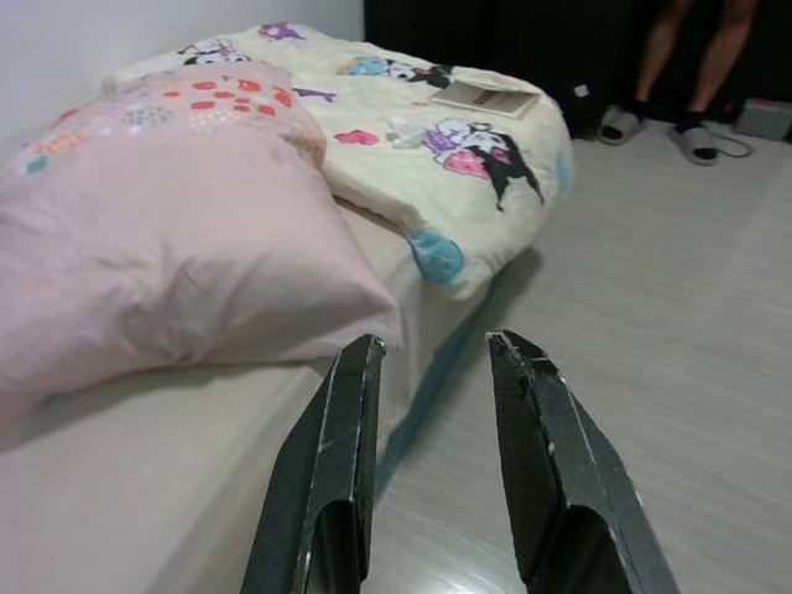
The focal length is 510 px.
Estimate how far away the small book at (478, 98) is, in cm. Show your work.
True size ≈ 20.3 cm
Endpoints: (437, 92), (530, 106)
Size in the image = √((530 - 437)² + (106 - 92)²) = 94 px
Distance from the camera = focal length × true size / size in the image = 510 × 20.3 / 94 = 110.1 cm
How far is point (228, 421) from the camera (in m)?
0.506
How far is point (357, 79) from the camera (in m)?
1.142
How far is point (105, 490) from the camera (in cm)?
46.8
